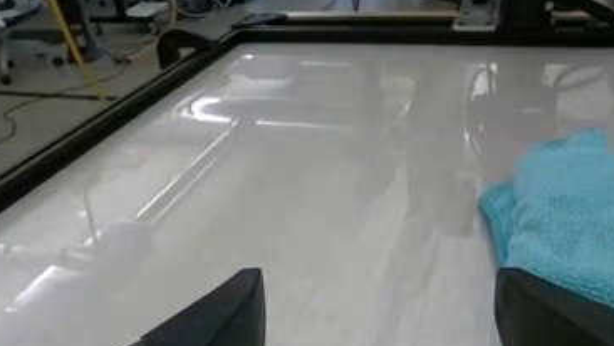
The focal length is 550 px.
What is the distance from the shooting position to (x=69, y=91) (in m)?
3.147

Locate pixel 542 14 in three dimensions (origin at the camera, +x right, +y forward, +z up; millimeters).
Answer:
(277, 635, 186)

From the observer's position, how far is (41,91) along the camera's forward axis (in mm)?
3192

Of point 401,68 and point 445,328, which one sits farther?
point 401,68

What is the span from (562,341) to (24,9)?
412.9cm

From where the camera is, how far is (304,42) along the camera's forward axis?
73.0 centimetres

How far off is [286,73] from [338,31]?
117mm

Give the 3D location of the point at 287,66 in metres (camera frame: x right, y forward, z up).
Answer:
(-0.022, 0.653, 0.125)

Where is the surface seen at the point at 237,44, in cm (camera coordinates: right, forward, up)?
(-9.2, 74.5, 17.1)

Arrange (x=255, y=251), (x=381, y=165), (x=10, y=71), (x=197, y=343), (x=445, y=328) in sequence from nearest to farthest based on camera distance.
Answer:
(x=197, y=343), (x=445, y=328), (x=255, y=251), (x=381, y=165), (x=10, y=71)

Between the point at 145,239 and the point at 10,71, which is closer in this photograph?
the point at 145,239

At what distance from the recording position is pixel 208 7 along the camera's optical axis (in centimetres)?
381.2

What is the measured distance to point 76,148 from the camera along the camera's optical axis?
1.610 feet

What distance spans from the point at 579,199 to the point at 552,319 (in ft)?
0.722

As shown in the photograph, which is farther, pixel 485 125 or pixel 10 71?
pixel 10 71

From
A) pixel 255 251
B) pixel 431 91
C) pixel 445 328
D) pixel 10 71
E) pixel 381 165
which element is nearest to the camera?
pixel 445 328

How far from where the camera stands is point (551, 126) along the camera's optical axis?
0.447 m

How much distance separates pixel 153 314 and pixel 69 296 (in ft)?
0.191

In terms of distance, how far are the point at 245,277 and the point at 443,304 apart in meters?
0.206

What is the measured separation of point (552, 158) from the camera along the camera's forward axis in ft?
1.030

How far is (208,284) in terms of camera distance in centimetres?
31.5

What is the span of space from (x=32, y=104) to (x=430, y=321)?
3229mm

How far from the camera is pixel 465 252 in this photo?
0.316m
